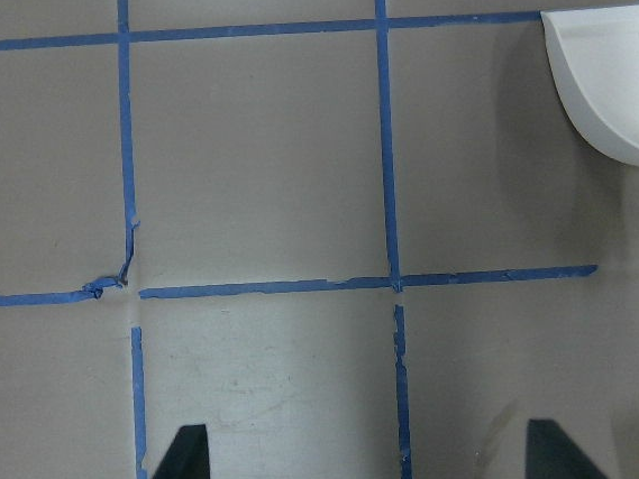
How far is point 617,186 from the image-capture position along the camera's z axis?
0.478 metres

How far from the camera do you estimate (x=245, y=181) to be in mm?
482

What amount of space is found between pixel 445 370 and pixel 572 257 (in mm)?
156

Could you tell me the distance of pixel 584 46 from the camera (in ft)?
1.577

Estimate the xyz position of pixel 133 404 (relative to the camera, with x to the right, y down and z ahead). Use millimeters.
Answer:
(-171, 151, 475)

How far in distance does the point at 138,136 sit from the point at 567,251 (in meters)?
0.409

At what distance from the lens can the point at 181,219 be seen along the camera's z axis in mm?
482

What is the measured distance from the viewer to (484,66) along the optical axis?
48.4cm

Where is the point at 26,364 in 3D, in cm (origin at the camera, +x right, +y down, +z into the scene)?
(-27.0, 11.5, 47.8)

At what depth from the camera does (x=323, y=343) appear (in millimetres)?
475

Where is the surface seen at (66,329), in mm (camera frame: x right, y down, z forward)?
(-232, 83, 479)

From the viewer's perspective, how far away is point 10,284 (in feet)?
1.578

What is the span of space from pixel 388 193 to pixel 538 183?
139 millimetres

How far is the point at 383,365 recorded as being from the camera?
0.474 metres

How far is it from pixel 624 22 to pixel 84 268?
548mm

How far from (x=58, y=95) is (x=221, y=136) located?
0.512 feet

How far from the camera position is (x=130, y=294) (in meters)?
0.479

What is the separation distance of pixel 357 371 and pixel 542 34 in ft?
1.169
